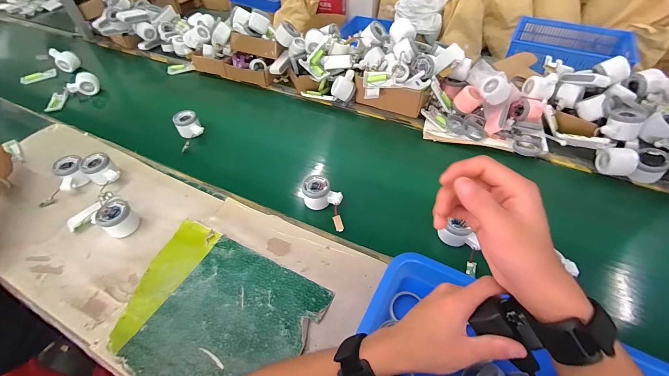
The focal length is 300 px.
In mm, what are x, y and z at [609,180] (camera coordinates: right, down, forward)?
(623, -17, 682)

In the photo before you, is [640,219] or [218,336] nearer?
[218,336]

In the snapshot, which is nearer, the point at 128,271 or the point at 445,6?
the point at 128,271

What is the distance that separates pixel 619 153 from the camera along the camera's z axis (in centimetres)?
63.5

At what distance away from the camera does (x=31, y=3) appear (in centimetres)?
142.6

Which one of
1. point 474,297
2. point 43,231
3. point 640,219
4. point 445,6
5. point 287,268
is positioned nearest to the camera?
point 474,297

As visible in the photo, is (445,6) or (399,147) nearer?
(399,147)

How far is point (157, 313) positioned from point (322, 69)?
0.703 metres

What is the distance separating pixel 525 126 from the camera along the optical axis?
75.4 cm

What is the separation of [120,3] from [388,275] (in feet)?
4.555

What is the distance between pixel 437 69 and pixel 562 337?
73.1 centimetres

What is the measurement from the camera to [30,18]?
140.7 centimetres

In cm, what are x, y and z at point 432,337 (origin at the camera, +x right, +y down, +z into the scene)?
(8.9, 13.5, 27.2)

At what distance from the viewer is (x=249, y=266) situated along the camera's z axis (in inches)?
21.35

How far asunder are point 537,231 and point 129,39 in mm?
1474

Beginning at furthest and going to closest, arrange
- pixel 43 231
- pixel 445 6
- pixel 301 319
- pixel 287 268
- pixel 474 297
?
pixel 445 6 > pixel 43 231 > pixel 287 268 > pixel 301 319 > pixel 474 297

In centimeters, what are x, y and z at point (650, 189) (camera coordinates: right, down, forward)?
(68.5, 0.3, 65.1)

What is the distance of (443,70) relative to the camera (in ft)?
2.605

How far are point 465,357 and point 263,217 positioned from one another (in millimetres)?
445

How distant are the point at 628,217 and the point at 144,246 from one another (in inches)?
41.63

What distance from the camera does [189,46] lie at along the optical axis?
1.054 meters

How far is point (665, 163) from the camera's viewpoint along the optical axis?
61.0cm

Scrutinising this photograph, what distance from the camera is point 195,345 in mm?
461
